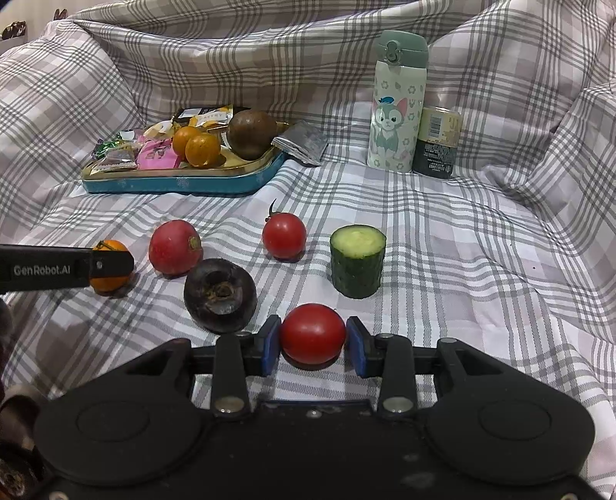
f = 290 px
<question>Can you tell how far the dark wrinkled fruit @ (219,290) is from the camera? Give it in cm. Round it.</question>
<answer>16 centimetres</answer>
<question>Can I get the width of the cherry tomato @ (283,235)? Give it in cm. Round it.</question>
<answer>3 centimetres</answer>
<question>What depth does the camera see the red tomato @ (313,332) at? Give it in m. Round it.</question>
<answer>0.13 metres</answer>
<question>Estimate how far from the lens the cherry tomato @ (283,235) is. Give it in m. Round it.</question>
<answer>0.21 metres</answer>
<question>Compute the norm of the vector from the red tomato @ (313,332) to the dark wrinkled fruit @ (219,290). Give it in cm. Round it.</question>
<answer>7 centimetres</answer>
